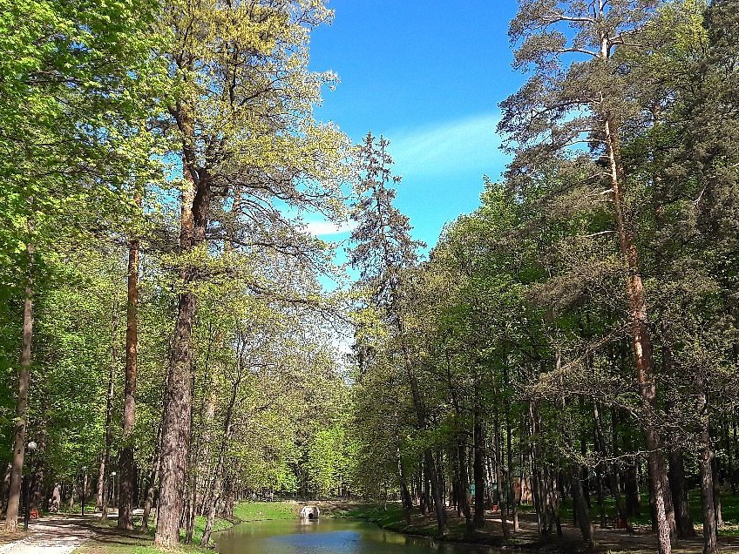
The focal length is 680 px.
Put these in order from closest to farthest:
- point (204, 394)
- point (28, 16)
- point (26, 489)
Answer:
point (28, 16)
point (204, 394)
point (26, 489)

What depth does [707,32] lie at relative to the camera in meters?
23.3

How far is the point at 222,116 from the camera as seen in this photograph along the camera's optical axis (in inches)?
760

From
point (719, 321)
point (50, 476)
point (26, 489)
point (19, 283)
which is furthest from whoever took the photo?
point (50, 476)

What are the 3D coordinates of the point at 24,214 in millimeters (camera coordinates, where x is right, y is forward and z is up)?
(-5866, 12078, 1068)

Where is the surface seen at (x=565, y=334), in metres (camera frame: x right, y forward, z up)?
(8.16, 27.72, -2.38)

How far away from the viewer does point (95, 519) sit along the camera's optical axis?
37.8 metres

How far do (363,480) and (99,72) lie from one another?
4375 centimetres

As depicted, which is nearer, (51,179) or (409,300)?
(51,179)

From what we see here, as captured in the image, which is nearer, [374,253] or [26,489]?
[26,489]

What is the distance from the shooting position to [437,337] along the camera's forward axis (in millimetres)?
34893

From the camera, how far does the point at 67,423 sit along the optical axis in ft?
120

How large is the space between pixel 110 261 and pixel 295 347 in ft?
23.9

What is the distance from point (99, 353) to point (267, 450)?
10.8 meters

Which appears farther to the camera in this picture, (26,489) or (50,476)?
(50,476)

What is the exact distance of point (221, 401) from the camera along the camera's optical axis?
32.7 metres

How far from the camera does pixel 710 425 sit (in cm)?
2473

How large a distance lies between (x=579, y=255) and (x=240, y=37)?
12533 mm

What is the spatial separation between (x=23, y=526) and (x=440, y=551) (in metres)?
17.3

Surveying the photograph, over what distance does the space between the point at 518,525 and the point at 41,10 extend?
34336 millimetres

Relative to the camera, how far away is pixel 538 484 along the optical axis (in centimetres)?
3166

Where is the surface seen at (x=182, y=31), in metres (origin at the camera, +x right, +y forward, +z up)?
(-5.40, 20.11, 7.13)

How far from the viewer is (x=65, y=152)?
44.6 feet
